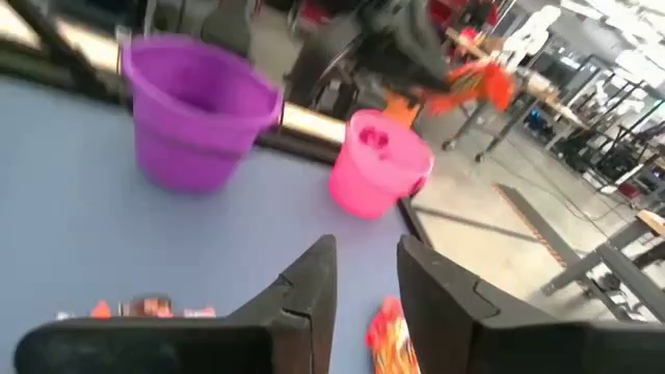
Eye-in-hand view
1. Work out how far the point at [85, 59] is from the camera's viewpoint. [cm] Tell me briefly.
41.6cm or so.
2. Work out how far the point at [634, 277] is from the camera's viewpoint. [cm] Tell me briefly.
196.3cm or so.
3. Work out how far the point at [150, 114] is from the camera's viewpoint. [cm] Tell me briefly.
31.4cm or so.
